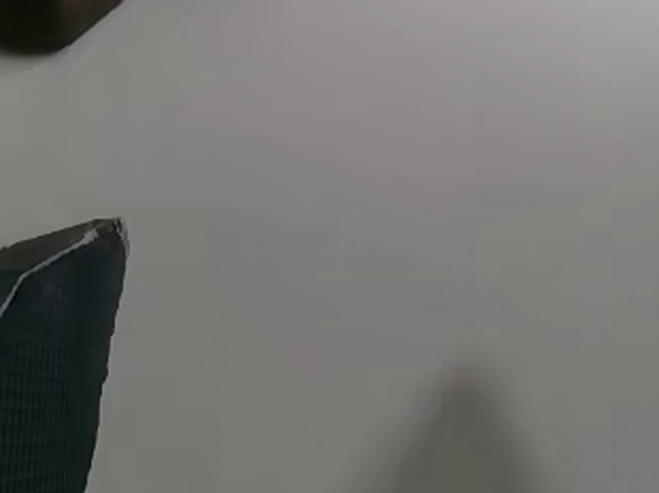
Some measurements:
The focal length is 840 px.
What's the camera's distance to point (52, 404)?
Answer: The camera is 7.9 cm from point (52, 404).
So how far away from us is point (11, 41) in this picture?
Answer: 16.6 cm, roughly.
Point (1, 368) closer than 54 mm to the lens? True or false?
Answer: False
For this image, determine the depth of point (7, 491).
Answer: Maybe 7.0 cm.
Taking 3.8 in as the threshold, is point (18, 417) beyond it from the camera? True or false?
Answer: False
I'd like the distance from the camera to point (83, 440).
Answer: About 8.8 cm.
